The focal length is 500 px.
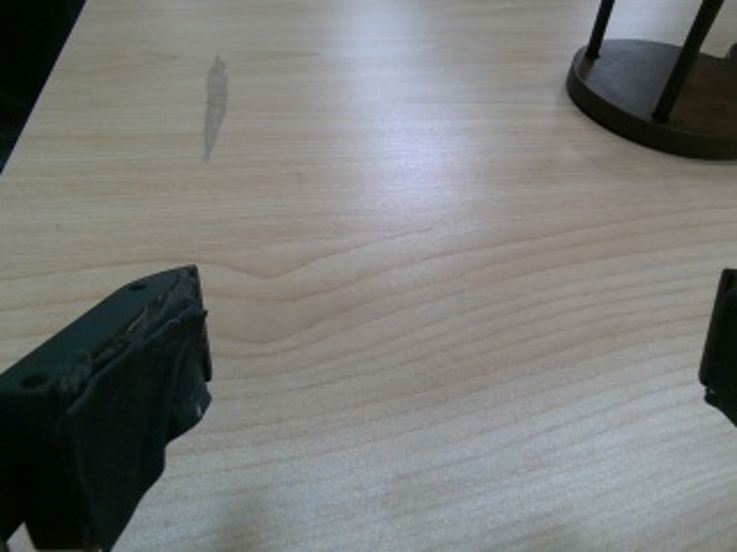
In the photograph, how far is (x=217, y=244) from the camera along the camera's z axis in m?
0.17

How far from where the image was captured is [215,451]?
4.74 inches

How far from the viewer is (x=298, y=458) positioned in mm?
120

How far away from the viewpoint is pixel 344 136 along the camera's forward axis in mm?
217

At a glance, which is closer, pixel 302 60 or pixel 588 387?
pixel 588 387

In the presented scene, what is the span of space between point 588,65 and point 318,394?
0.744 feet

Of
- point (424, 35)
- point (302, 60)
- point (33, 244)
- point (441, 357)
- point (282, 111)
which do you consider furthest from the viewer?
point (424, 35)

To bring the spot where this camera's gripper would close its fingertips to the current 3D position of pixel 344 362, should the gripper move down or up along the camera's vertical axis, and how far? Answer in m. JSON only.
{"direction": "down", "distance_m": 0.022}

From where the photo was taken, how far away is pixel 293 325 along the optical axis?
0.15m

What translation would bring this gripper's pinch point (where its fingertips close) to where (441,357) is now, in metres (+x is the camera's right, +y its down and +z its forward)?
(0.003, 0.021, 0.030)

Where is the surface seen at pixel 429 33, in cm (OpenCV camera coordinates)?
(3.7, -14.8, 30.1)

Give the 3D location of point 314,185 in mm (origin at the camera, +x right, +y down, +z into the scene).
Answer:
(-20, -35, 193)

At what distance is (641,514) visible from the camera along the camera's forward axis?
0.11m

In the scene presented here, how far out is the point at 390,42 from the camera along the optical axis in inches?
11.37

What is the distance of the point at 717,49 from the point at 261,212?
12.65 inches

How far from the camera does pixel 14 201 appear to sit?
0.18 m

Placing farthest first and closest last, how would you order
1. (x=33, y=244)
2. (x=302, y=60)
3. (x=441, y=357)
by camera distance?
1. (x=302, y=60)
2. (x=33, y=244)
3. (x=441, y=357)

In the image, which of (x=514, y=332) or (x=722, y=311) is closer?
(x=722, y=311)

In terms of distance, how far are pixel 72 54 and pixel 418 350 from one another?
23.8 cm

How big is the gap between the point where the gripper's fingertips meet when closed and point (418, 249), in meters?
0.06

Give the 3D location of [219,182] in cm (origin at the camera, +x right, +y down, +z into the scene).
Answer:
(-5.5, -3.5, 19.1)

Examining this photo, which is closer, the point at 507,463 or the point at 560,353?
the point at 507,463

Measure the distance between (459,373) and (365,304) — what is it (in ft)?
0.12

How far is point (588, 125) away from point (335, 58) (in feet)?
0.45

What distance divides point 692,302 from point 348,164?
134 millimetres

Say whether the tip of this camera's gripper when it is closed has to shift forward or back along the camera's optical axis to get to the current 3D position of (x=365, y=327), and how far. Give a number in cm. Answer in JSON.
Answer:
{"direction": "forward", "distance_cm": 3.6}

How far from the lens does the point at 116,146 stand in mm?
205
